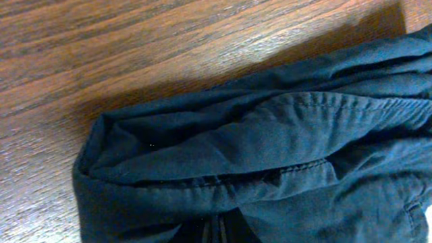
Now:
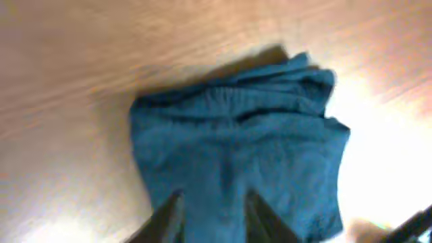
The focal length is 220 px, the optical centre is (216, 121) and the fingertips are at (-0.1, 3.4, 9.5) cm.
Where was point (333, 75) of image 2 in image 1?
out of view
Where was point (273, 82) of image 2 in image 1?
[394, 74]
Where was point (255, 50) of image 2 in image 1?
[357, 13]
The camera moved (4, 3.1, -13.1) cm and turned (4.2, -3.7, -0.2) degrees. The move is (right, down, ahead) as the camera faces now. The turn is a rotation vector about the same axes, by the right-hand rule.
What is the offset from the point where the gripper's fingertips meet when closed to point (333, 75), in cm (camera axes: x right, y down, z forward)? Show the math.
Match in image 1: out of view, so can't triangulate
Depth ≈ 28.1 cm
Right of the camera ≈ 15.1 cm
Down from the camera ≈ -5.9 cm
From the fingertips = (right, down, depth) - fingertips = (15.1, -5.9, 28.1) - (-0.1, 3.4, 9.5) = (15.2, -9.3, 18.6) cm
If I closed now, would that point be between the fingertips? no
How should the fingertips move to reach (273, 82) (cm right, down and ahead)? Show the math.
Match in image 1: (394, 74)
Lens distortion: small
Without the rotation = (394, 74) rotated by (-4.2, 3.7, 0.2) degrees = (416, 89)
Shift in x = 416 - 273 = 143 px
Pixels from centre = 416 - 216 = 200 px
Depth = (focal length × move right - pixels from centre × move ahead) / shift = (220 × 4 - 200 × (-13.1)) / 143 = (880 - (-2620)) / 143 = 3500 / 143 = 24.5 cm
Right of the camera ≈ 6.4 cm
Down from the camera ≈ -4.5 cm
From the fingertips = (right, down, depth) - fingertips = (6.4, -4.5, 24.5) - (-0.1, 3.4, 9.5) = (6.5, -7.9, 15.0) cm
If I closed now, would that point be between the fingertips? no
